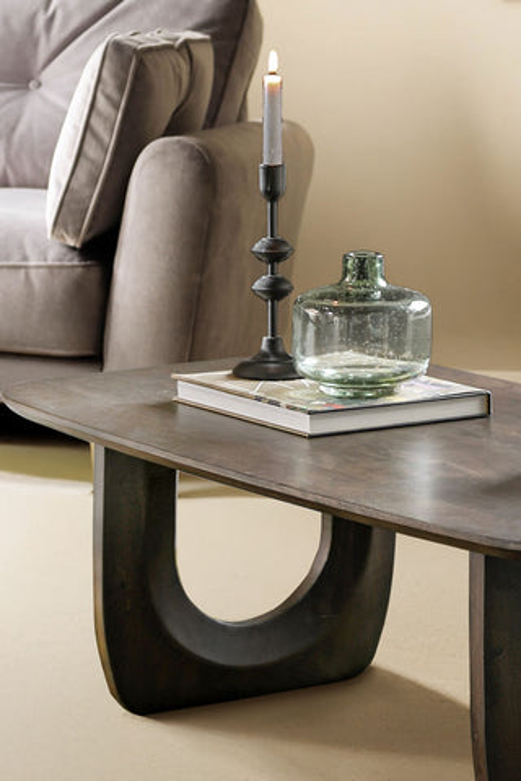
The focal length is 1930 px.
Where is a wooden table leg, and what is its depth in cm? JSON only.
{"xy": [202, 643], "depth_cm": 232.9}
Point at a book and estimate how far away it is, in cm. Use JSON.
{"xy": [323, 407], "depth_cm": 204.8}
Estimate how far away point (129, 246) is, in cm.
325.9
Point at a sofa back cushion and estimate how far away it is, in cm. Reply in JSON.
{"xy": [122, 124], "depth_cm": 327.2}
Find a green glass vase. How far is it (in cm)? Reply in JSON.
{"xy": [362, 331], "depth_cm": 212.8}
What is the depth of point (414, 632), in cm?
253.5
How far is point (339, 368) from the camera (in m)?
2.135
